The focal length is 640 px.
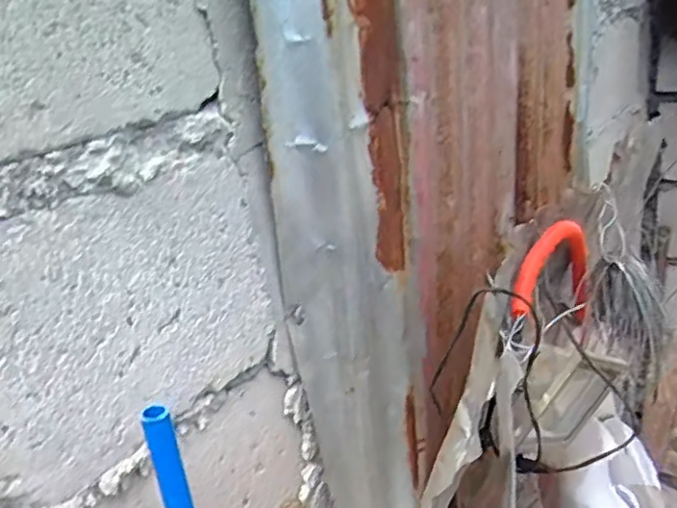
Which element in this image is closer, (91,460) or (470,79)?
(91,460)

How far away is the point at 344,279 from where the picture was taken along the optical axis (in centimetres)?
64.6

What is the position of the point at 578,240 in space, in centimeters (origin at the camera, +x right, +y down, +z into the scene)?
(29.5, -1.7, 77.1)

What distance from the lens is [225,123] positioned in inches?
21.13

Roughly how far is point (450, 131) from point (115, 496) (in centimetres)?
53.4

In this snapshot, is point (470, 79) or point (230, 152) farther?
point (470, 79)

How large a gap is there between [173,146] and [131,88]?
5.7cm

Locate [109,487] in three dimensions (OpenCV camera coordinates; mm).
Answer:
(-175, 178, 494)

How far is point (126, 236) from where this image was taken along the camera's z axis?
48.0 cm

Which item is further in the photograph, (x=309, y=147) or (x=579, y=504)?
(x=579, y=504)

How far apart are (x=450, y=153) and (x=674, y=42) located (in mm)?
888

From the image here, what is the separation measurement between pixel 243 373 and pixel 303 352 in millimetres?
70

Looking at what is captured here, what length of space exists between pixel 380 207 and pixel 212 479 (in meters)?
0.31

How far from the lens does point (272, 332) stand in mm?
616

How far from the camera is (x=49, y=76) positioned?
42.3 centimetres

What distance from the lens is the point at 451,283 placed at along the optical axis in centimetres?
84.3

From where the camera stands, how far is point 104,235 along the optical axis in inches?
18.36

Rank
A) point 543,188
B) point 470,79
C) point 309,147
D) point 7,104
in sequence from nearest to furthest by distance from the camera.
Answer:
point 7,104
point 309,147
point 470,79
point 543,188

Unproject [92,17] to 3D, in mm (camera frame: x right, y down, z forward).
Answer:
(-168, -162, 443)

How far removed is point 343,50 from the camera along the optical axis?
590 millimetres

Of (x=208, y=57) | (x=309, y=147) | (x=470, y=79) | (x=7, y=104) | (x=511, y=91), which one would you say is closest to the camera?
(x=7, y=104)

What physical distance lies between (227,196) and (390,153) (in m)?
0.20

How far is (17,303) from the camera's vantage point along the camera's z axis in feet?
1.40
